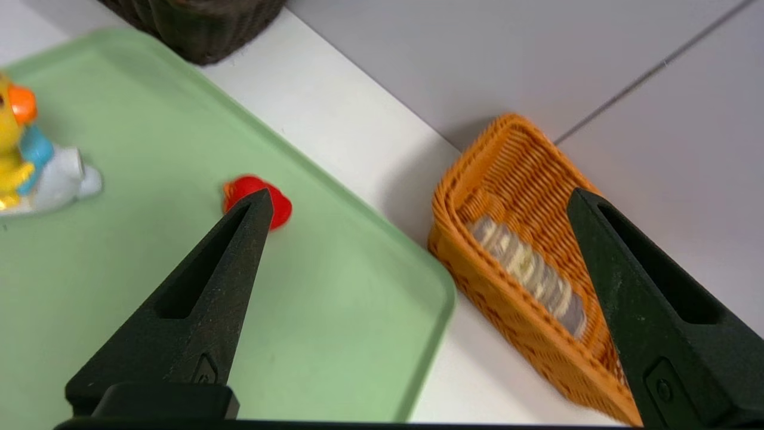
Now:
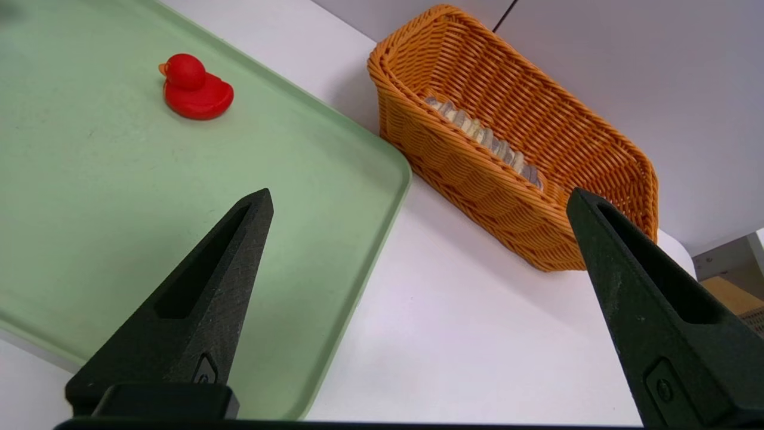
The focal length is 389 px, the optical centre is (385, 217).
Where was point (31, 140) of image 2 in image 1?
[94, 263]
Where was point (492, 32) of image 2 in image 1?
[553, 145]
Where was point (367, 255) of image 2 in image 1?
[406, 391]
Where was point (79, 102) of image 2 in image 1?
[142, 214]
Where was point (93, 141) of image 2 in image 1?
[152, 261]
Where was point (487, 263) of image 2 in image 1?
[521, 394]
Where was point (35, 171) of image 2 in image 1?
[96, 300]
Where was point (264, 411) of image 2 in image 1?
out of view
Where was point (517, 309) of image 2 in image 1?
out of view
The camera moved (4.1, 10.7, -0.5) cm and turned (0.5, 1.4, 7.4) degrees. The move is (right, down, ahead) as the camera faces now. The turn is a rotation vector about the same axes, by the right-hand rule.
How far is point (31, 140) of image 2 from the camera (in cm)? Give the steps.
In image 1: (94, 263)
Lens distortion: small
With the camera's turn undone = (94, 263) rotated by (-0.5, -1.4, -7.4) degrees = (87, 306)
Parallax in y = 306 − 140 = 166 px
Pixels from centre = 306 − 217 = 89 px
Depth = (focal length × move down − pixels from centre × move ahead) ÷ parallax = (389 × 10.7 − 89 × (-0.5)) ÷ 166 = (4162.3 − (-44.5)) ÷ 166 = 4206.8 ÷ 166 = 25.3 cm
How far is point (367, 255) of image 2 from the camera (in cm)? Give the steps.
In image 1: (406, 391)
Lens distortion: small
With the camera's turn undone = (406, 391) rotated by (-0.5, -1.4, -7.4) degrees = (419, 391)
Parallax in y = 391 − 255 = 136 px
Pixels from centre = 391 − 217 = 174 px
Depth = (focal length × move down − pixels from centre × move ahead) ÷ parallax = (389 × 10.7 − 174 × (-0.5)) ÷ 136 = (4162.3 − (-87)) ÷ 136 = 4249.3 ÷ 136 = 31.2 cm
